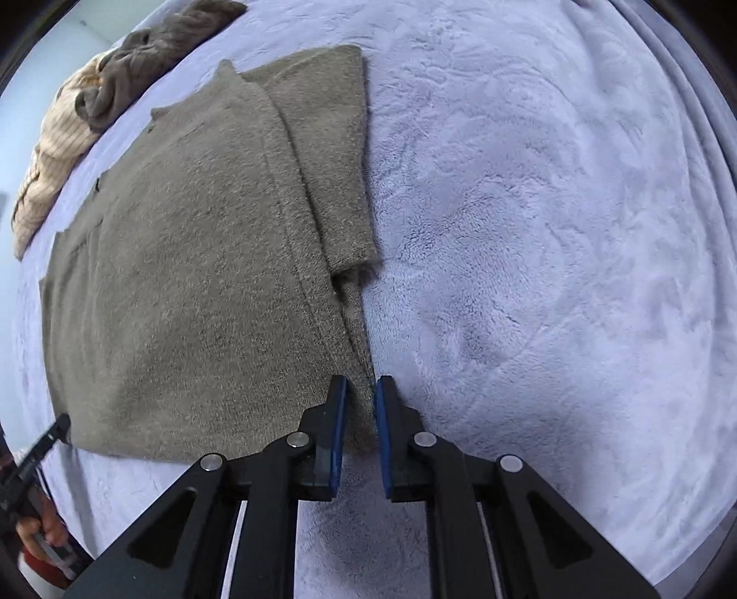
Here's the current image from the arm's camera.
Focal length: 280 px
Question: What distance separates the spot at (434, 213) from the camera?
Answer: It's 11.0 centimetres away.

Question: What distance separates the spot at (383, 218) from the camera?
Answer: It's 11.6 centimetres away.

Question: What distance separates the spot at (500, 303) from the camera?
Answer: It's 9.8 centimetres away.

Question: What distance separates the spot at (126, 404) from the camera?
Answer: It's 12.5 centimetres away.

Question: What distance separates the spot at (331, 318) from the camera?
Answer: It's 10.9 centimetres away.

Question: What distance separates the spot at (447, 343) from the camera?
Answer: It's 10.2 centimetres away.

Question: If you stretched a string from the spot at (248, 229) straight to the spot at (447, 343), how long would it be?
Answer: Estimated: 9.8 centimetres.

